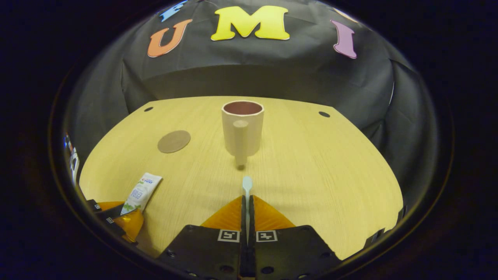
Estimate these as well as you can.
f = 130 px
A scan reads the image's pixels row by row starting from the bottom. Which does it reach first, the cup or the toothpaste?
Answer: the toothpaste
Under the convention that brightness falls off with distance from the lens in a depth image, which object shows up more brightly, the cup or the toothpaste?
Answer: the toothpaste
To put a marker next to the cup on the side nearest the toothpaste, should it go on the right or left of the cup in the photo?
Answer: left
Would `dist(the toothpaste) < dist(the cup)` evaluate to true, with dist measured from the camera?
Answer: yes
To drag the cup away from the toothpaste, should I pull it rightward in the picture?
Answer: yes
